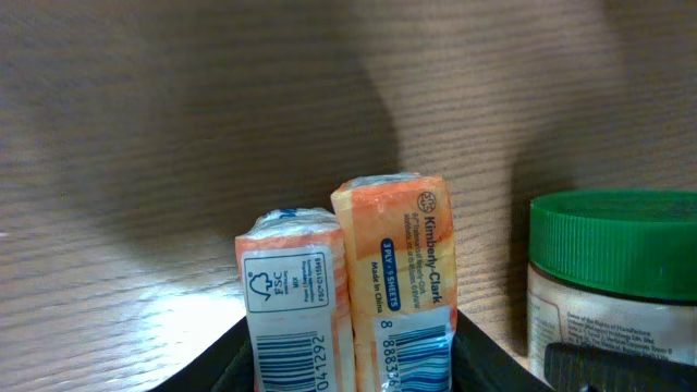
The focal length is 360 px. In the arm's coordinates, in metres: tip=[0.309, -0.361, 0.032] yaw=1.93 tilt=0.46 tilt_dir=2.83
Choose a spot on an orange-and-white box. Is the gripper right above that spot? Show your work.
Orange-and-white box: at (289, 250)
Spot straight below the gripper: (346, 321)
Error right in the picture ≈ -0.018 m
Error up in the picture ≈ 0.026 m
Picture right, in the arm's axes = (cos(yaw), sin(yaw)) = (cos(1.93), sin(1.93)) = (-0.352, 0.936)
Picture up, in the arm's axes = (-sin(yaw), cos(yaw)) = (-0.936, -0.352)
Move = error right × picture right + error up × picture up = -0.018 × (-0.352, 0.936) + 0.026 × (-0.936, -0.352) = (-0.018, -0.026) m
Target = tip + move = (0.309, -0.361) + (-0.018, -0.026) = (0.291, -0.387) m
Length of the move = √((-0.018)² + (-0.026)²) = 0.032 m
Lined up (within 0.02 m)? 0.032 ≥ 0.02, so no
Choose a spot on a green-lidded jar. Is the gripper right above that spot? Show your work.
Green-lidded jar: at (613, 268)
Spot straight below the gripper: (346, 321)
Error right in the picture ≈ 0.078 m
Error up in the picture ≈ 0.012 m
Picture right, in the arm's axes = (cos(yaw), sin(yaw)) = (cos(1.93), sin(1.93)) = (-0.352, 0.936)
Picture up, in the arm's axes = (-sin(yaw), cos(yaw)) = (-0.936, -0.352)
Move = error right × picture right + error up × picture up = 0.078 × (-0.352, 0.936) + 0.012 × (-0.936, -0.352) = (-0.039, 0.069) m
Target = tip + move = (0.309, -0.361) + (-0.039, 0.069) = (0.270, -0.292) m
Length of the move = √((-0.039)² + 0.069²) = 0.079 m
Lined up (within 0.02 m)? 0.079 ≥ 0.02, so no
